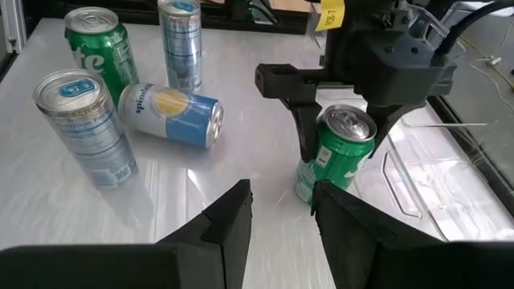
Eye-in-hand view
is the plain silver can near column 72, row 97 thinner than 0.03m across
(Y/N)

N.

Give the 3D distance separating the green aluminium can near column 95, row 33 and the plain silver can near column 72, row 97. Give it in meters. Just the number.

0.117

What is the real-world size of the silver-and-blue can near column 173, row 115 at its longest (meters)? Just the number.

0.128

